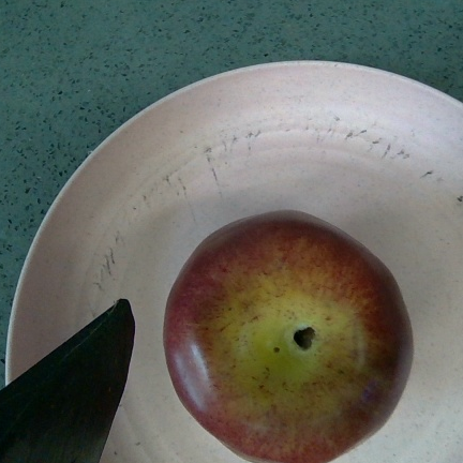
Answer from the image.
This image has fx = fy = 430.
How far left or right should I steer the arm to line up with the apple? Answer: Left by 0.003 m
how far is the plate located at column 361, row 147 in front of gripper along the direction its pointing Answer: 0.118 m
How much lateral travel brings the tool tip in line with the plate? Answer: Right by 0.038 m
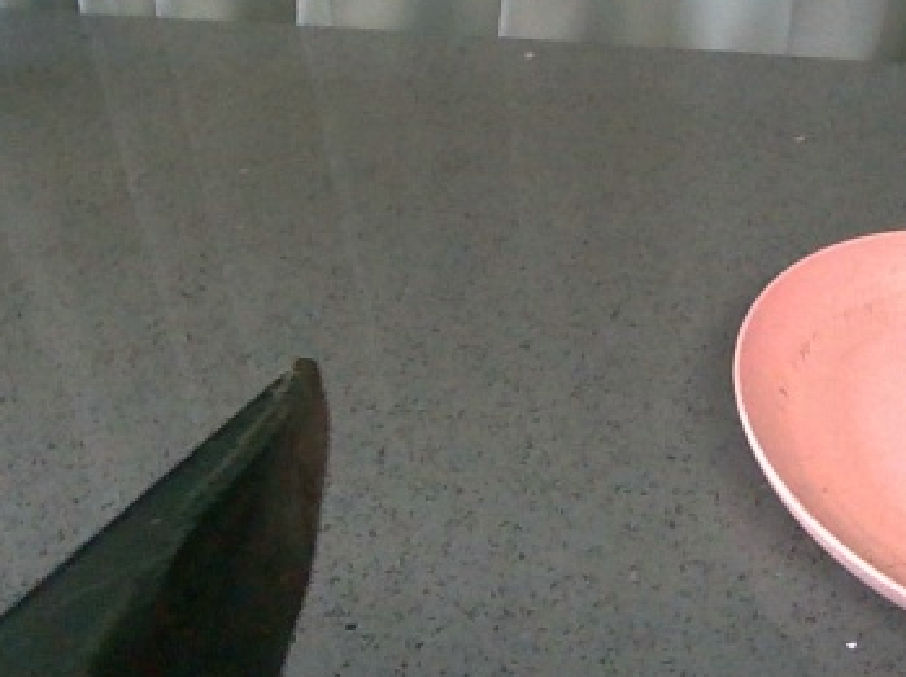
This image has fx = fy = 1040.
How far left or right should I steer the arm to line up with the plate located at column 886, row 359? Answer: Right by 0.132 m
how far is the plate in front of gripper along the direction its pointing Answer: 0.279 m
